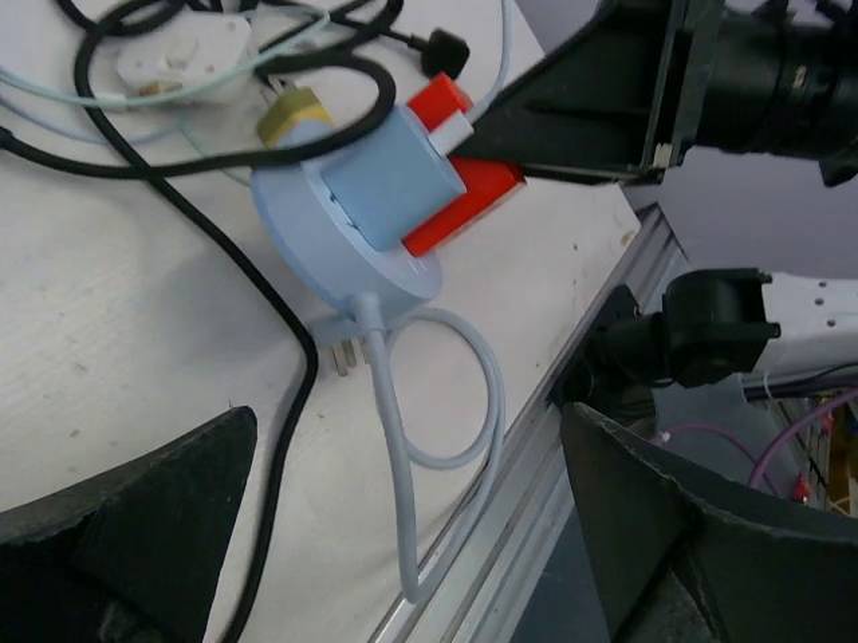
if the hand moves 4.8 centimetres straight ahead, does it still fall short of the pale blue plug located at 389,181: Yes.
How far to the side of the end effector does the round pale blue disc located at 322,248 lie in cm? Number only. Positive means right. -3.6
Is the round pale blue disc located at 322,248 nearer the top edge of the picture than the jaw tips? Yes.
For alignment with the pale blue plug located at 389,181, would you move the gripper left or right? left
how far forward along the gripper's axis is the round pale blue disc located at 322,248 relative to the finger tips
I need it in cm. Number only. 7.8
